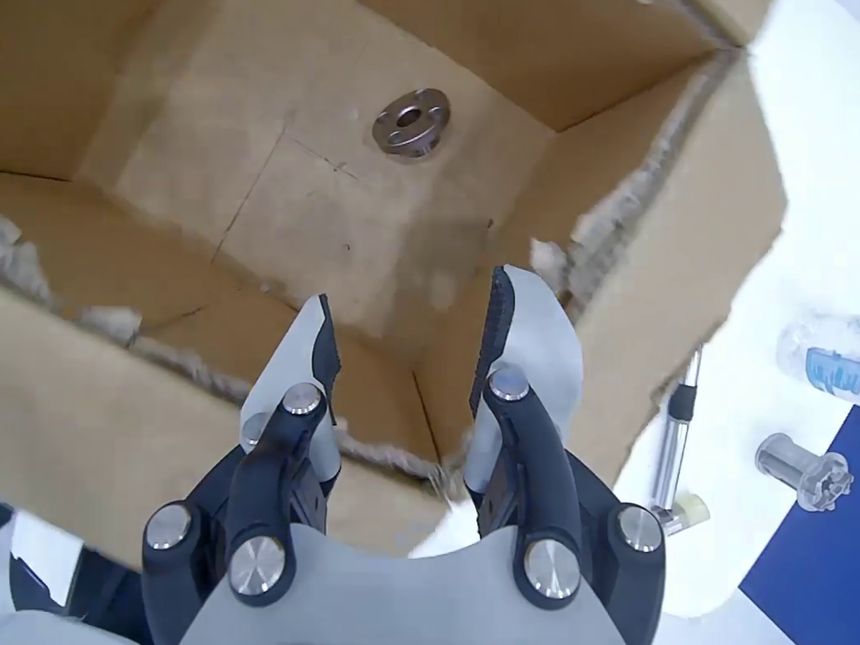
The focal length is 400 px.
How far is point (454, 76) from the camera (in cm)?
28.6
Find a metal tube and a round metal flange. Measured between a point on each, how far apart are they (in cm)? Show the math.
Metal tube: pixel (678, 432), depth ≈ 36.9 cm
Round metal flange: pixel (412, 125), depth ≈ 28.2 cm
Gap across the image ≈ 35.8 cm
Depth gap = 36.9 - 28.2 = 8.7 cm
Straight-line distance = √(gap across the image² + depth gap²) = √(35.8² + 8.7²) = 36.8 cm
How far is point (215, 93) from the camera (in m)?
0.272
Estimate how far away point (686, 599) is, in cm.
41.0
